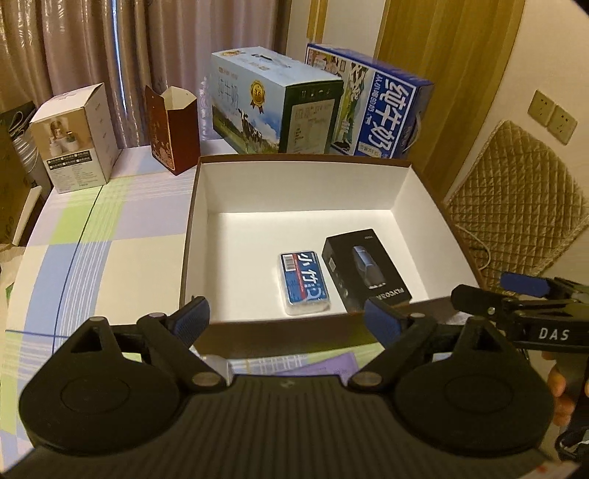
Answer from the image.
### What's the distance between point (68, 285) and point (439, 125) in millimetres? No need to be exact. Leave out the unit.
977

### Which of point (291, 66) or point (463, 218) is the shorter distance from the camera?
point (291, 66)

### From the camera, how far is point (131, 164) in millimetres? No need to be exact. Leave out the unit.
521

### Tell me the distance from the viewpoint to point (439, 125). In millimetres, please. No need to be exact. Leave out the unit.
695

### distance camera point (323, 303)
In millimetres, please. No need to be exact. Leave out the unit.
341

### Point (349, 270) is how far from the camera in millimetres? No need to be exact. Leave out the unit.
353

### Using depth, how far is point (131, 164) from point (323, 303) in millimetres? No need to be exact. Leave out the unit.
492

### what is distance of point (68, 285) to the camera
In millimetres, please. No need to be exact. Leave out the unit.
323

